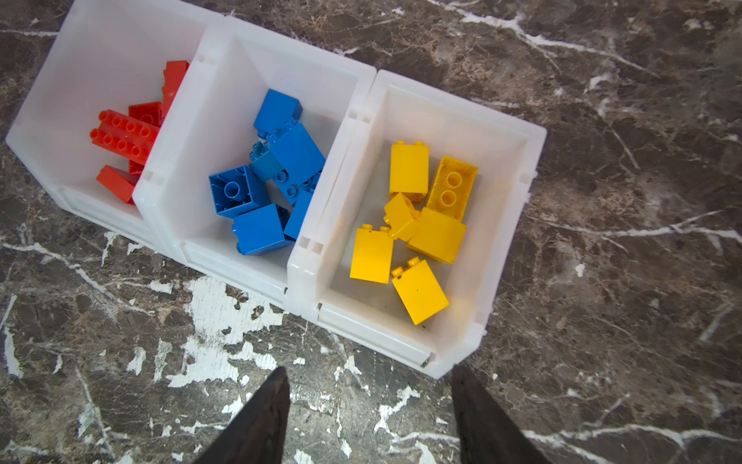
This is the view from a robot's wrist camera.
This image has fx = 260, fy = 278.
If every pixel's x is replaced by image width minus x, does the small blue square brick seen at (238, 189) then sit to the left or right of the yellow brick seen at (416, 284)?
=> Right
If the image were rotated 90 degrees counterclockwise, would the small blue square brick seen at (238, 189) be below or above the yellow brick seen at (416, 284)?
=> Below
